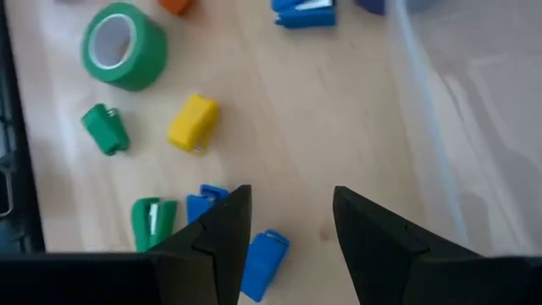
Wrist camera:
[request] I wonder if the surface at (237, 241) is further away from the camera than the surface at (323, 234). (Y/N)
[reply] N
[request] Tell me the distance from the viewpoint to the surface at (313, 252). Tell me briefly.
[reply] 16.4 cm from the camera.
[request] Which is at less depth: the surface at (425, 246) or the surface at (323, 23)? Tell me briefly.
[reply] The surface at (425, 246) is closest.
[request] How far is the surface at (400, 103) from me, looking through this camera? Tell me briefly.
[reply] 15.6 cm, roughly.
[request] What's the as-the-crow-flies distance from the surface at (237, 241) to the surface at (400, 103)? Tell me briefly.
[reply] Looks like 12.5 cm.
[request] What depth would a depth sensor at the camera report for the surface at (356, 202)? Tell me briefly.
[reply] Approximately 8.8 cm.
